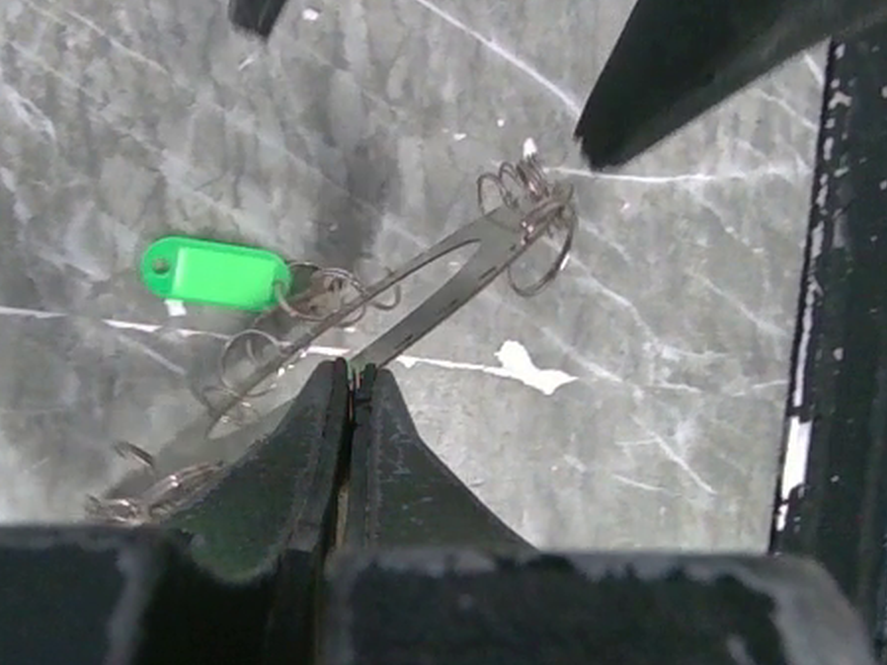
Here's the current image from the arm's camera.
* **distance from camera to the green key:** 28.3cm
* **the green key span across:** 2.1cm
